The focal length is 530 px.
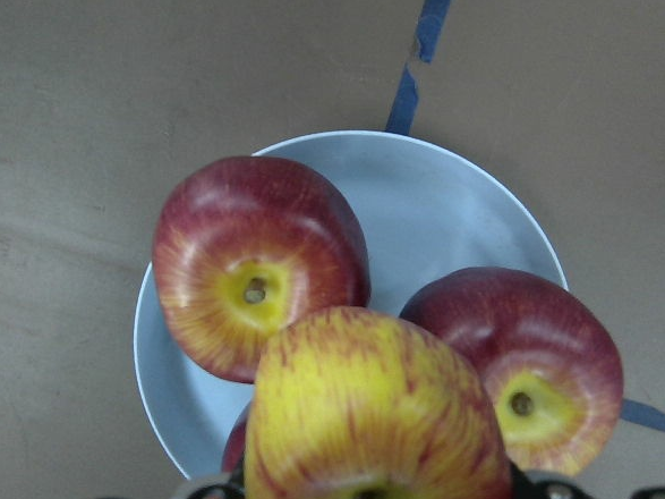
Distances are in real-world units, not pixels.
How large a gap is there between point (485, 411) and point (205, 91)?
170 millimetres

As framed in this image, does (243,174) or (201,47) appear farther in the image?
(201,47)

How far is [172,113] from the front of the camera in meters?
0.22

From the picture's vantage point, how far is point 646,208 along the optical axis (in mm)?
229

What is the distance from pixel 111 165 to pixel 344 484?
0.17 metres

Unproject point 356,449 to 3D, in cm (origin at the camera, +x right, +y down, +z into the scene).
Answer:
(0.5, 4.2, 11.2)

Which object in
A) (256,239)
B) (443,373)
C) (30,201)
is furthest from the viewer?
(30,201)

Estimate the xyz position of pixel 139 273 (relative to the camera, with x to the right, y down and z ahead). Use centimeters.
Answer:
(-8.6, 1.1, 23.5)

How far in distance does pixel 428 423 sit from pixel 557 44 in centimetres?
17.6

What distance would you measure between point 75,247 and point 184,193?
93 millimetres

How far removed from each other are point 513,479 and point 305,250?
83 millimetres

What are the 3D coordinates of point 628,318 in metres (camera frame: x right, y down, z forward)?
(0.132, 0.031, 0.237)

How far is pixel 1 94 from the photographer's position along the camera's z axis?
0.22 m

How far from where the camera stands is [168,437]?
22.6 centimetres

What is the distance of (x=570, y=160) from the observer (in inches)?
8.90

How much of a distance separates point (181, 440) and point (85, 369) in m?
0.06

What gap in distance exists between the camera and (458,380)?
0.389 feet

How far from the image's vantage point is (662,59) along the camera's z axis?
0.22 metres

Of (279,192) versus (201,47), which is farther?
(201,47)

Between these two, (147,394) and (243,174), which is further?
(147,394)

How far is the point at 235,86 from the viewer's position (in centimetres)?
22.1

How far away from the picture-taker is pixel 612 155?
22.6 cm

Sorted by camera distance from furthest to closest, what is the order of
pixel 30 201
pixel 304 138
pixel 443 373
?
pixel 30 201, pixel 304 138, pixel 443 373
